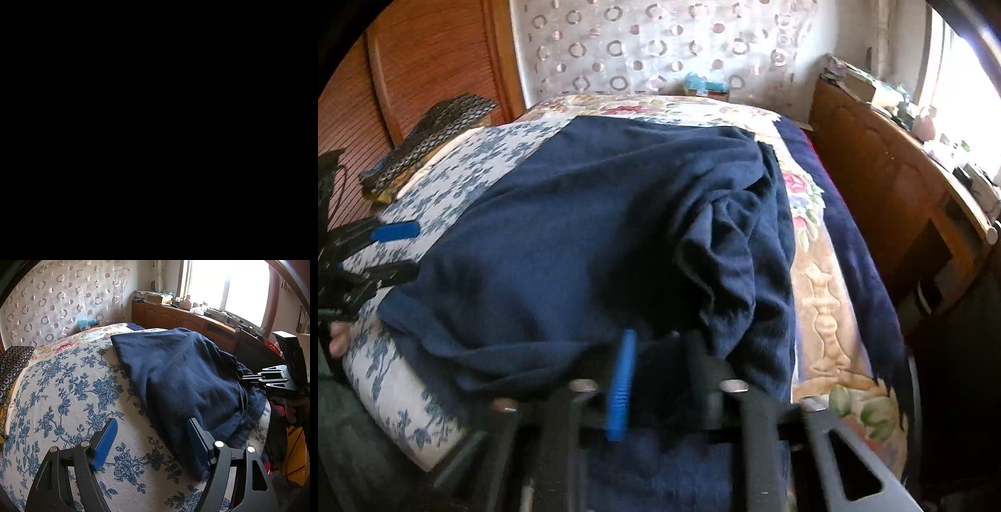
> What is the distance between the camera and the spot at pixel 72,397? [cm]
15.4
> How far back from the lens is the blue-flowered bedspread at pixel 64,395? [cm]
15.4
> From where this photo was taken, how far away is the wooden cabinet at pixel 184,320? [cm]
119.3
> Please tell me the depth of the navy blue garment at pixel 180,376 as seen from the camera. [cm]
16.2
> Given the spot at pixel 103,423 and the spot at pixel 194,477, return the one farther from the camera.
spot at pixel 103,423
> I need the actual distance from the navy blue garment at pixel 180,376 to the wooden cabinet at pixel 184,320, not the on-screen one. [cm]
134.9
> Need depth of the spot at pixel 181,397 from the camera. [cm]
13.8
